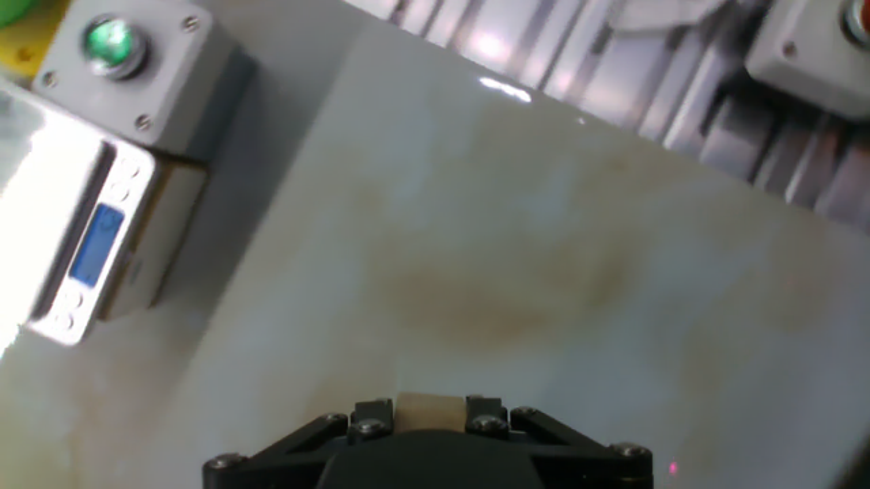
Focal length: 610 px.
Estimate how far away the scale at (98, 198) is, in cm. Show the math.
True size ≈ 10.6 cm
Edge pixels: (16, 326), (103, 131)
Size in the image = √((103 - 16)² + (326 - 131)²) = 214 px
Depth = focal length · true size / size in the image = 610 · 10.6 / 214 = 30.2 cm
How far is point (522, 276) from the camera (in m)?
0.365
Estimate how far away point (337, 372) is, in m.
0.367
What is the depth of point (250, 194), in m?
0.367
